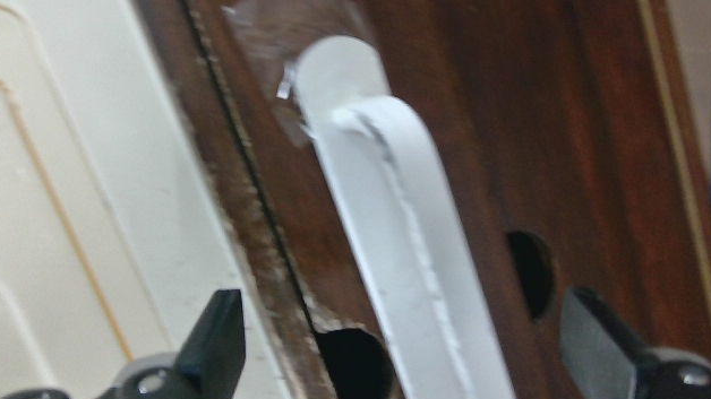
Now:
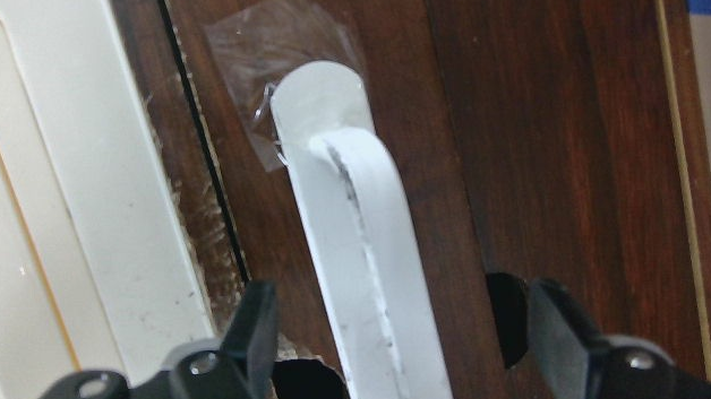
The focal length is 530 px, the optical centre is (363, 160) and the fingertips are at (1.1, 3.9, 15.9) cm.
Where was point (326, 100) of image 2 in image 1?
[345, 73]
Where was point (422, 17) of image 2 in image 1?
out of view
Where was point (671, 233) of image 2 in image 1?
[667, 181]
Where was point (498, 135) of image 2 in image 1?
[503, 99]
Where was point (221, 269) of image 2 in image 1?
[260, 247]
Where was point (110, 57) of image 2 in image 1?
[130, 44]
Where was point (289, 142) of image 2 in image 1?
[315, 116]
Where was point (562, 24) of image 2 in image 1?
out of view
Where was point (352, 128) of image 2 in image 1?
[373, 97]
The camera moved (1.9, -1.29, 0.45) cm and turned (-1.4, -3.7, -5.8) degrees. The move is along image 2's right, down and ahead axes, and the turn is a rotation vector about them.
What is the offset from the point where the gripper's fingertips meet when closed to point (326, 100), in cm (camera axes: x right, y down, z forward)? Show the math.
In image 1: (345, 73)
Lens distortion: small
Corrected for the turn = (345, 73) rotated by (1.4, 3.7, 5.8) degrees = (389, 60)
Disparity in x = 389 - 326 = 63 px
Pixels from centre = 389 - 363 = 26 px
Depth = (focal length * move right - pixels from centre * move ahead) / disparity = (530 * 1.9 - 26 * 0.45) / 63 = (1007 - 11.7) / 63 = 995.3 / 63 = 15.8 cm
Right of the camera = (x - centre x) * depth / focal length = (326 - 363) * 15.8 / 530 = -1.1 cm
Down from the camera = (y - centre y) * depth / focal length = (100 - 160) * 15.8 / 530 = -1.8 cm
From the fingertips = (right, down, depth) - fingertips = (-1.1, -1.8, 15.8) - (1.1, 3.9, 15.9) = (-2.2, -5.7, -0.1) cm
Between the fingers? no
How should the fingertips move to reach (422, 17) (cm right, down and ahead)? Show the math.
In image 1: out of view, so can't triangulate
Depth: about 17.2 cm
Right of the camera = (x - centre x) * depth / focal length = (422 - 363) * 17.2 / 530 = 1.9 cm
Down from the camera = (y - centre y) * depth / focal length = (17 - 160) * 17.2 / 530 = -4.6 cm
From the fingertips = (right, down, depth) - fingertips = (1.9, -4.6, 17.2) - (1.1, 3.9, 15.9) = (0.8, -8.5, 1.3) cm
Between the fingers? no
